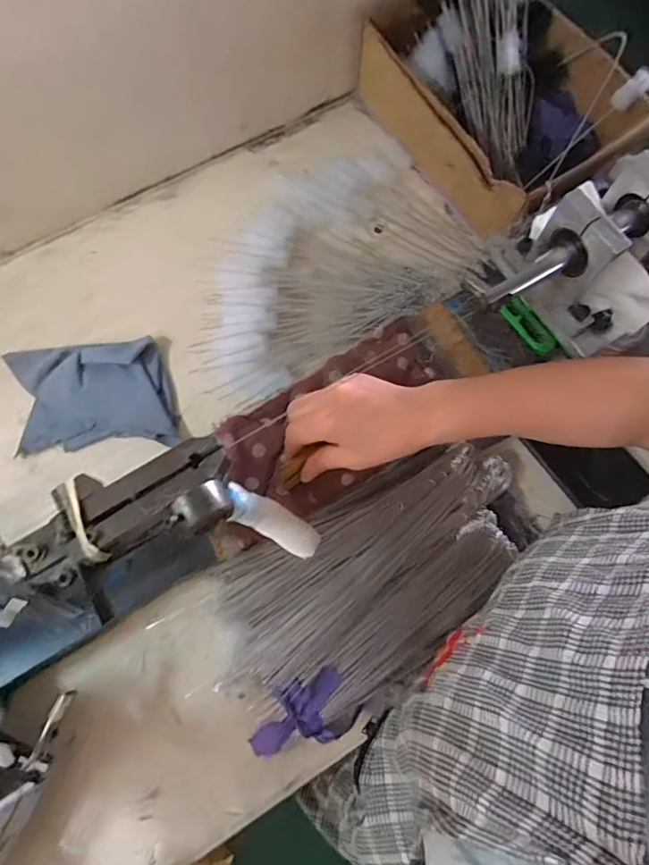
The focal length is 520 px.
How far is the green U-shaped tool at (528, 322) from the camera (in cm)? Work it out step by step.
Edge pixels: (505, 301), (551, 354)
True span across the line of sight ≈ 6.7 cm
Span in the image = √((551 - 505)² + (354 - 301)²) = 70 px
Distance = focal length · true span / span in the image = 520 · 6.7 / 70 = 49.8 cm
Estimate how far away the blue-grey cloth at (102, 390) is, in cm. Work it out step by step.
Edge pixels: (20, 439), (182, 420)
True span across the line of sight ≈ 16.3 cm
Span in the image = √((182 - 20)² + (439 - 420)²) = 163 px
Distance = focal length · true span / span in the image = 520 · 16.3 / 163 = 52.0 cm
